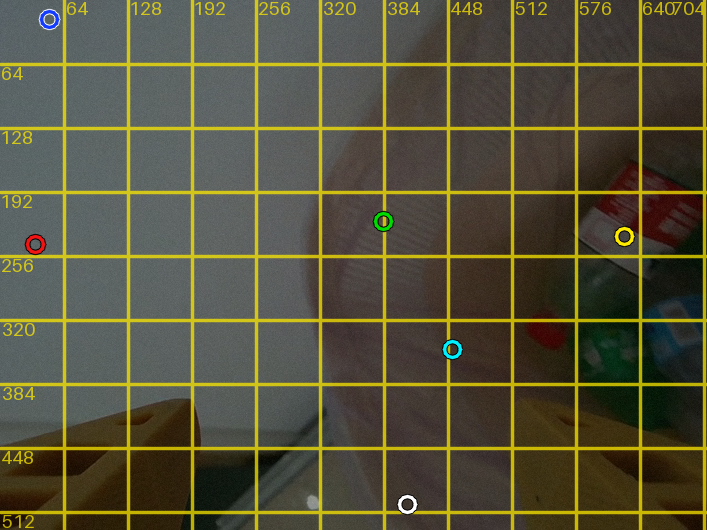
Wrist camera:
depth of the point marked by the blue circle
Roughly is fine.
About 29 centimeters from the camera.
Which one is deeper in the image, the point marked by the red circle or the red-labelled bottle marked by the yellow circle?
I think the point marked by the red circle.
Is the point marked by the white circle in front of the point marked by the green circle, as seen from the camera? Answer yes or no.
Yes
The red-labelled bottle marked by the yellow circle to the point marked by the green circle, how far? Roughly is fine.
The distance is about 17 centimeters.
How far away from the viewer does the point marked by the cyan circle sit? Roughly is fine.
That's 30 centimeters.
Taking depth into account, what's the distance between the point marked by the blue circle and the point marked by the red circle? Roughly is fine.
21 centimeters or so.
